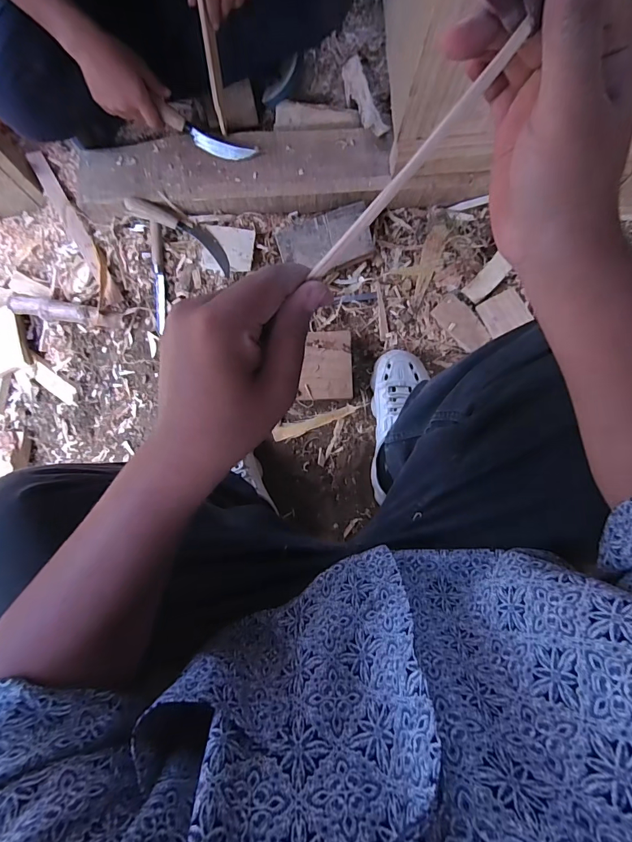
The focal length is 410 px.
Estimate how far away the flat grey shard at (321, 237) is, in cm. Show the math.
Edges: (279, 252), (369, 229)
Real size: about 16.6 cm
Size in the image = sqrt((369 - 279)^2 + (252 - 229)^2) = 93 px
Distance = focal length * real size / size in the image = 410 * 16.6 / 93 = 73.2 cm
